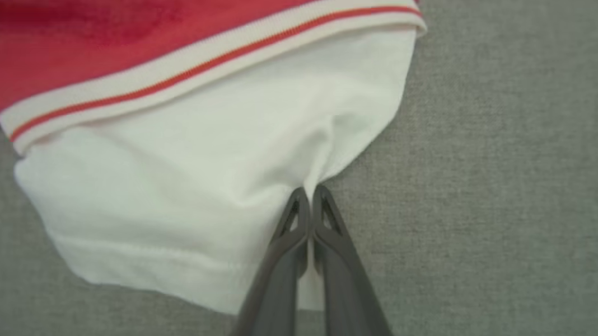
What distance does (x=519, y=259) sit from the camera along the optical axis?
3.70 inches

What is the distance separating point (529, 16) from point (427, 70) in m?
0.053

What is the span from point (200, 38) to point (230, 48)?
0.043 ft

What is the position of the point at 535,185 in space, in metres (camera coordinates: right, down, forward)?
(0.086, 0.007, 0.097)

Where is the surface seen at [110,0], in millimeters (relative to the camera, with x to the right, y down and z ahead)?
(-70, -62, 100)

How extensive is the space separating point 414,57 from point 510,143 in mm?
48

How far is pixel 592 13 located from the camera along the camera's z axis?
112mm

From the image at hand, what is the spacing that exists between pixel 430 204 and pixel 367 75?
53 mm

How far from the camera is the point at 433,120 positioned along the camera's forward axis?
0.336ft

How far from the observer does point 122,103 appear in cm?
9.9

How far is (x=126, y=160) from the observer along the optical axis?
93 millimetres

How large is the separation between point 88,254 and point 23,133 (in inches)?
1.86

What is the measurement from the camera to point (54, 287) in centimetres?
10.0

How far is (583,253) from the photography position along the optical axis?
9.3 cm

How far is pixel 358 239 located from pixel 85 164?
0.315 ft

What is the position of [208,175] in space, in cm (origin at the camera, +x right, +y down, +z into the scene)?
(-3.2, 0.3, 9.8)

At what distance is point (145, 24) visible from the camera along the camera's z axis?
0.347 ft

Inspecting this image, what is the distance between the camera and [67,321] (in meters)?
0.099
